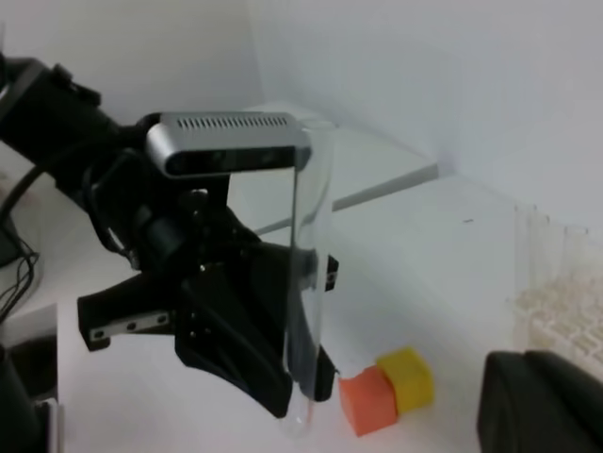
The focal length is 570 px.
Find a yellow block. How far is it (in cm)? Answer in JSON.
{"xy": [407, 378], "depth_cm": 46.6}
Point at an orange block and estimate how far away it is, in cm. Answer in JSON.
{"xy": [366, 401], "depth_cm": 45.8}
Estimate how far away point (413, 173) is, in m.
0.925
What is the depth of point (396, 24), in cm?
89.3
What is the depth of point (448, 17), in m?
0.775
